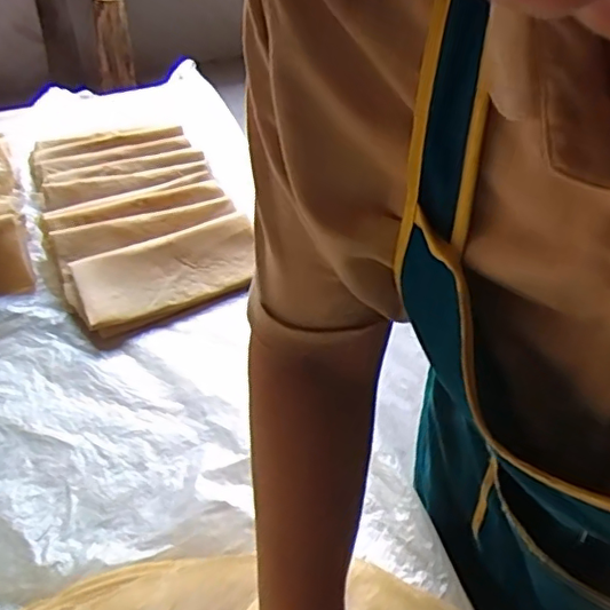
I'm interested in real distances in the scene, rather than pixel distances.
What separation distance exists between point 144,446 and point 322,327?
39.1 cm

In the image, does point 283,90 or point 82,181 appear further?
point 82,181

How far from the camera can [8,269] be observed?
953 millimetres

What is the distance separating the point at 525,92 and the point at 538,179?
53 mm

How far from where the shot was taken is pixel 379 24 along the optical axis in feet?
0.78

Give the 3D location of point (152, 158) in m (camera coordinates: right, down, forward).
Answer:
(-0.257, -0.247, 1.085)

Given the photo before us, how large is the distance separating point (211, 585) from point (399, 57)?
45.5 cm

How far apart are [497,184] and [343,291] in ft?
0.39

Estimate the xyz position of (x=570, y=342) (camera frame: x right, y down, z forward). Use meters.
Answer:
(0.099, 0.014, 0.243)

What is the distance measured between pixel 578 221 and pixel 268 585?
303mm

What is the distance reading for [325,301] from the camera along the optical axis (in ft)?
1.13

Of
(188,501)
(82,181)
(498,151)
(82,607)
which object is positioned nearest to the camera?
(498,151)

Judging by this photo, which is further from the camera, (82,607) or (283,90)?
(82,607)

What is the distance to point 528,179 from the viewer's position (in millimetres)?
229

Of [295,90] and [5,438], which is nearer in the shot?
[295,90]

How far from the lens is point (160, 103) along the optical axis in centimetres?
138.0

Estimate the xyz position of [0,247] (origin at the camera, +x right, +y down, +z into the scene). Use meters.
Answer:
(-0.438, -0.082, 0.917)

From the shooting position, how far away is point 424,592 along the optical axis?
0.54 m

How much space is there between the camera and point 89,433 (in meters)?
0.70

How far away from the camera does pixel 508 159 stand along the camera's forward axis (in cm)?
23.1

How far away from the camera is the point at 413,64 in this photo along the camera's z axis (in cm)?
24.2

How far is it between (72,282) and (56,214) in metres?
0.14

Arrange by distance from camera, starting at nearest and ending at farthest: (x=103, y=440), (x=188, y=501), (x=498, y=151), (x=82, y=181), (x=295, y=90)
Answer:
1. (x=498, y=151)
2. (x=295, y=90)
3. (x=188, y=501)
4. (x=103, y=440)
5. (x=82, y=181)
